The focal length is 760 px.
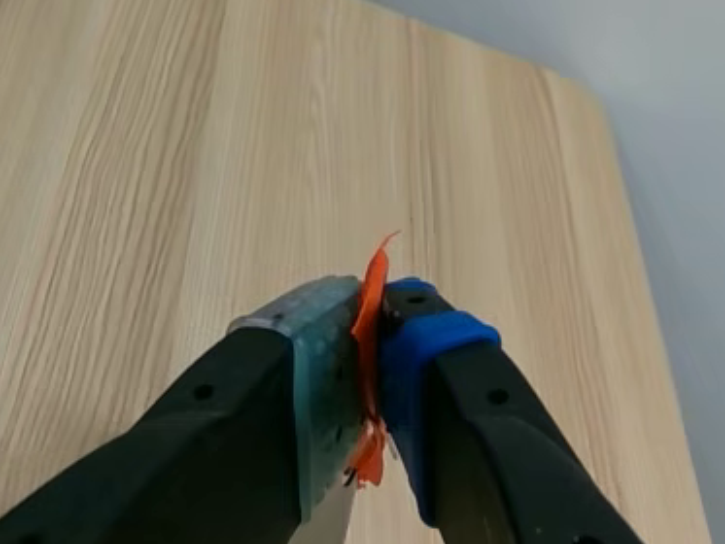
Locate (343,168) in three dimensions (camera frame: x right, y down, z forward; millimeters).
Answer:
(-14, -80, 596)

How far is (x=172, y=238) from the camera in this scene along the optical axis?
0.507 metres

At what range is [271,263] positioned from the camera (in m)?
0.525

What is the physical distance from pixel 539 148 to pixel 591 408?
0.862ft

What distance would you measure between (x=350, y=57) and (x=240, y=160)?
17.0 centimetres

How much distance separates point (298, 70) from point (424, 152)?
4.82 inches

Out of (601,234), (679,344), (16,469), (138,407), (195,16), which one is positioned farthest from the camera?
(679,344)

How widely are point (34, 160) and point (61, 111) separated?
4.6 cm

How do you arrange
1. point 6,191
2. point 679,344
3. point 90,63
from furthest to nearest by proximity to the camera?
point 679,344
point 90,63
point 6,191

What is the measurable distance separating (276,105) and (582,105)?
13.26 inches

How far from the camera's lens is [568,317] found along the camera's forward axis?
1.974 ft

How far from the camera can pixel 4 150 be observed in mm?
496

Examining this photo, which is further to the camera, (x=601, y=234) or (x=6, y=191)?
(x=601, y=234)

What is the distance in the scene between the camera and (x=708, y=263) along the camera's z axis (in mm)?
821

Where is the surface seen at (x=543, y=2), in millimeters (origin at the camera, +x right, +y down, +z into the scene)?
(186, -277, 771)

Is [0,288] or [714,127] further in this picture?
[714,127]

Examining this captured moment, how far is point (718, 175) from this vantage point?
76.1cm

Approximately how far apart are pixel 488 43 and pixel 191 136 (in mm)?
409

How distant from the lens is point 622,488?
1.740 ft

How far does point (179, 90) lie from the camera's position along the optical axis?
57.6cm

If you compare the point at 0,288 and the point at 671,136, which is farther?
the point at 671,136

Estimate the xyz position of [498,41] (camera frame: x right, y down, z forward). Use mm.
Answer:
(149, -251, 825)

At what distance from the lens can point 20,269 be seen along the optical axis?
45.9 cm
